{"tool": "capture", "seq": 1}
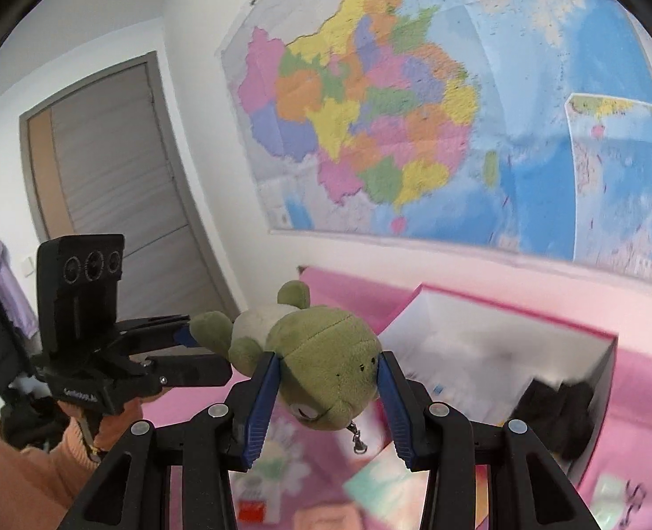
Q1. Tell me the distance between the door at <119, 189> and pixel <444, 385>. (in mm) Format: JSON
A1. {"estimate_mm": 1554}

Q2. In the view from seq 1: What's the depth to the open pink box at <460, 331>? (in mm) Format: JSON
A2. {"estimate_mm": 346}

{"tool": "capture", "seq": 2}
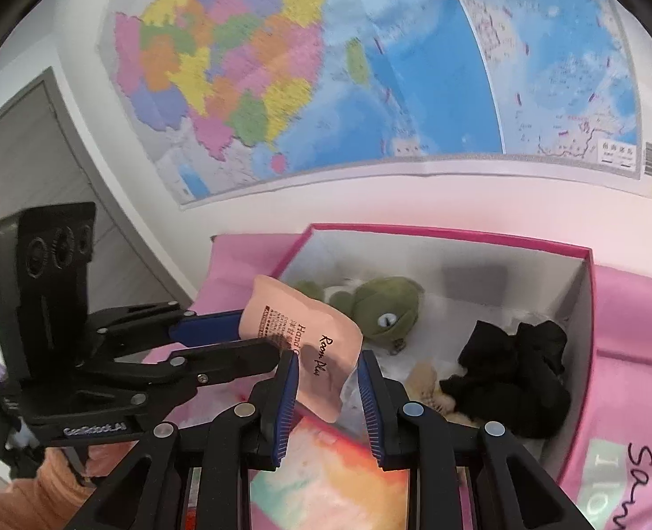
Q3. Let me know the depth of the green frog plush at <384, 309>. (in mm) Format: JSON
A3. {"estimate_mm": 237}

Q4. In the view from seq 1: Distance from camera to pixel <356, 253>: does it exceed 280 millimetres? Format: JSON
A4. {"estimate": true}

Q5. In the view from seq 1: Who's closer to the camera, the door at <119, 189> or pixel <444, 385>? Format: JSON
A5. {"estimate": "pixel <444, 385>"}

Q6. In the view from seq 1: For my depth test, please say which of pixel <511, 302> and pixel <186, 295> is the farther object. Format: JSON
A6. {"estimate": "pixel <186, 295>"}

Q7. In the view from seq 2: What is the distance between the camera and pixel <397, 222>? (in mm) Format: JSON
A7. {"estimate_mm": 307}

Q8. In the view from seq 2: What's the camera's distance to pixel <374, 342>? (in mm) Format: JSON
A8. {"estimate_mm": 261}

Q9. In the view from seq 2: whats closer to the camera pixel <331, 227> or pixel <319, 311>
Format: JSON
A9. {"estimate": "pixel <319, 311>"}

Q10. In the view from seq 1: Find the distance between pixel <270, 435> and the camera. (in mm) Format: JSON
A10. {"estimate_mm": 317}

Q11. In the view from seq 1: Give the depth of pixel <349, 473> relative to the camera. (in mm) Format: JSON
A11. {"estimate_mm": 239}

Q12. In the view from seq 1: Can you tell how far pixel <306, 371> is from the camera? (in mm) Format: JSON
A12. {"estimate_mm": 102}

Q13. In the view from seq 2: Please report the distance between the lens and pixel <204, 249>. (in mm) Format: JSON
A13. {"estimate_mm": 813}

